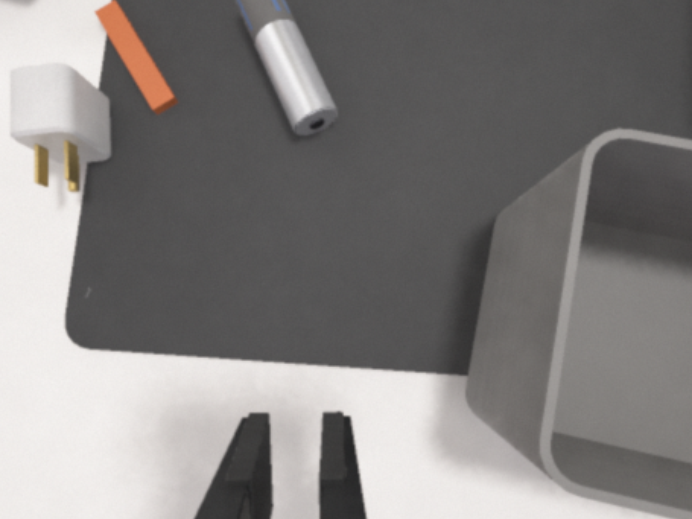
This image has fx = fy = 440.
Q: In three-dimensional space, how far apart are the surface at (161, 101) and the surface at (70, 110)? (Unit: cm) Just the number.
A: 4.0
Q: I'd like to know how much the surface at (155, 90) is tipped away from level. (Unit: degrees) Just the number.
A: 1
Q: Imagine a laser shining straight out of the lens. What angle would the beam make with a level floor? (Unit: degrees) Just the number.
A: 82
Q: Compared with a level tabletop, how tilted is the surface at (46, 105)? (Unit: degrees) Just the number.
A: 0
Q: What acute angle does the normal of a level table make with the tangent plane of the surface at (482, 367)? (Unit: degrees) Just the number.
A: 0
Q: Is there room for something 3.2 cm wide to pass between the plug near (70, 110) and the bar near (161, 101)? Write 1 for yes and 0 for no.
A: 0
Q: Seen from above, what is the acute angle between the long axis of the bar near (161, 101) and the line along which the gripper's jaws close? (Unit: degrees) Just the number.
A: 58
